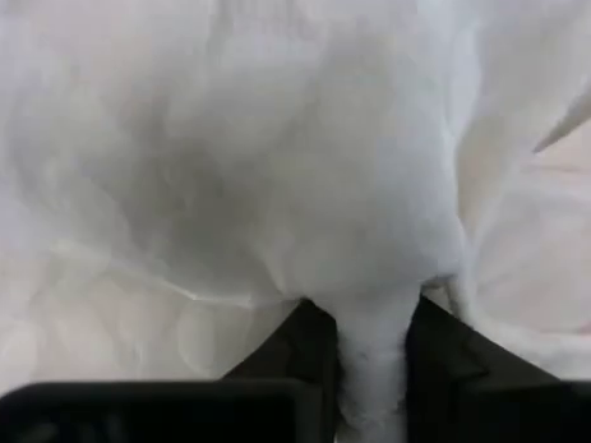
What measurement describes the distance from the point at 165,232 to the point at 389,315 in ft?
0.20

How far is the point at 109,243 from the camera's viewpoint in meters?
0.11

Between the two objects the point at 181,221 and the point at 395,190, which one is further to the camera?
the point at 181,221

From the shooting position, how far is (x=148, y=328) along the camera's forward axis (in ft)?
0.36

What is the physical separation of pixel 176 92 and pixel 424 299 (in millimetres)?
70

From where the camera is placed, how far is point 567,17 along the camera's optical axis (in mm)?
89

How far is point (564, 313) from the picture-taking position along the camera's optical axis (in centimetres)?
10.6

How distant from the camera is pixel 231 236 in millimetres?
102

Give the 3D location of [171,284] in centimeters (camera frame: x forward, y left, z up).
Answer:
(11.1, 3.3, -1.7)

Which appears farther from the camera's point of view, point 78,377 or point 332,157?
point 78,377

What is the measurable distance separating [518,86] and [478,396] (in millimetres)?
74

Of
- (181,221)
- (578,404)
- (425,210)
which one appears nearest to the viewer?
(578,404)

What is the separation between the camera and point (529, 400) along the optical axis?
0.04 meters

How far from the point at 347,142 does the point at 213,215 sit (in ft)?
0.12

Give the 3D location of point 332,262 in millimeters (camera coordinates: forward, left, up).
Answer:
(87, -8, -9)

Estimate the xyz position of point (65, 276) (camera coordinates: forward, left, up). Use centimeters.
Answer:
(11.4, 6.2, -1.5)

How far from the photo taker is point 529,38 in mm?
91

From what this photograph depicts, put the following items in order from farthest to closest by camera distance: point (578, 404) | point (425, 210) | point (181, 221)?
point (181, 221)
point (425, 210)
point (578, 404)

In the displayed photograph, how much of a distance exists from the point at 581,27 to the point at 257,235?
3.44 inches

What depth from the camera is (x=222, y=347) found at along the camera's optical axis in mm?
106

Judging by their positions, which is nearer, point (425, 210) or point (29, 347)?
point (425, 210)

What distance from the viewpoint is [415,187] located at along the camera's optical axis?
0.273 ft

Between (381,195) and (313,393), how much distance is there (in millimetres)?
48
